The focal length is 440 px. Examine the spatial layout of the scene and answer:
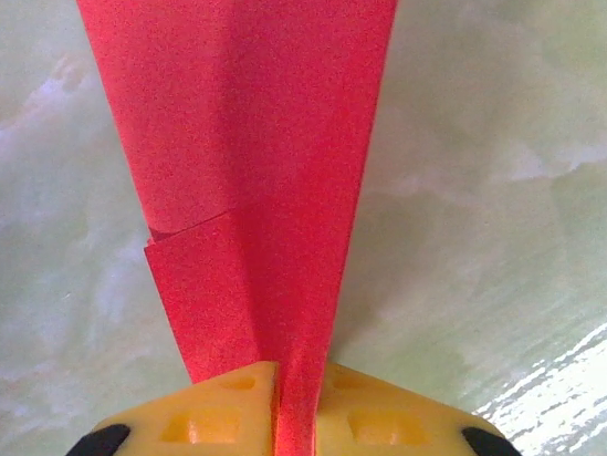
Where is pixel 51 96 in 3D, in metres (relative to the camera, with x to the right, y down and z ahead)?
(-0.068, -0.035, 0.113)

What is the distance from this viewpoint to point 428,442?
0.208 feet

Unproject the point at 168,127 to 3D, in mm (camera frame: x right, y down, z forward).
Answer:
(-34, -25, 107)

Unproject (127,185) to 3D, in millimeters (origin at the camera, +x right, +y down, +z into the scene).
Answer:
(-45, -11, 108)

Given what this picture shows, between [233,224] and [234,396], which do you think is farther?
[233,224]

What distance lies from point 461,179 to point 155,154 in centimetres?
7.3

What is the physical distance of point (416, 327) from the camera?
0.318ft

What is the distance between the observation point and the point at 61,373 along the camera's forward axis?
10.6 centimetres

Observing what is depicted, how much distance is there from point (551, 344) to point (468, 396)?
0.068 feet

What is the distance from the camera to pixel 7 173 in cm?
11.3

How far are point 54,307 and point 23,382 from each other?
0.02 metres

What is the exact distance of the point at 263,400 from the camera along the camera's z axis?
73mm

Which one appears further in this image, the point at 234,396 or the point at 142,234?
the point at 142,234

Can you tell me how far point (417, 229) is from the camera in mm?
99

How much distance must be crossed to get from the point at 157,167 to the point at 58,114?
3.3 cm

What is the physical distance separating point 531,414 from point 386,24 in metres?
0.09

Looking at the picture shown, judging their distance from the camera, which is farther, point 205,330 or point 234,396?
point 205,330

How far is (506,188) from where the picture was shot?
0.318 ft

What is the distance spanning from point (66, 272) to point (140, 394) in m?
0.04

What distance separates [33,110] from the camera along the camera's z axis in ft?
0.37

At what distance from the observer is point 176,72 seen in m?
0.11
